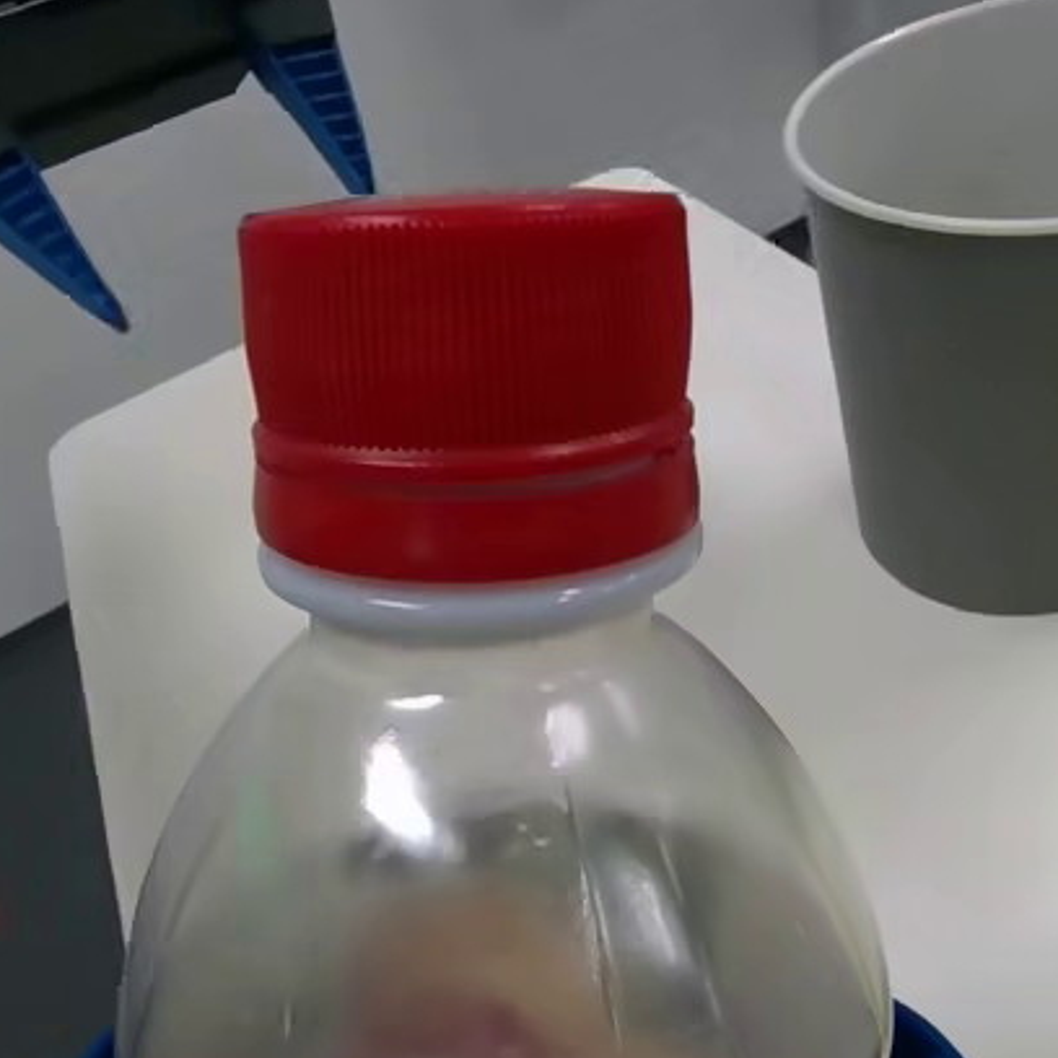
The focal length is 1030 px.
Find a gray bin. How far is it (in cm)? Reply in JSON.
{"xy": [981, 226], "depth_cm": 35.0}
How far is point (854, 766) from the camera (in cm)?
48.3
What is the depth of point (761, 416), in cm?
66.9
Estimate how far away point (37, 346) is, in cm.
168.0
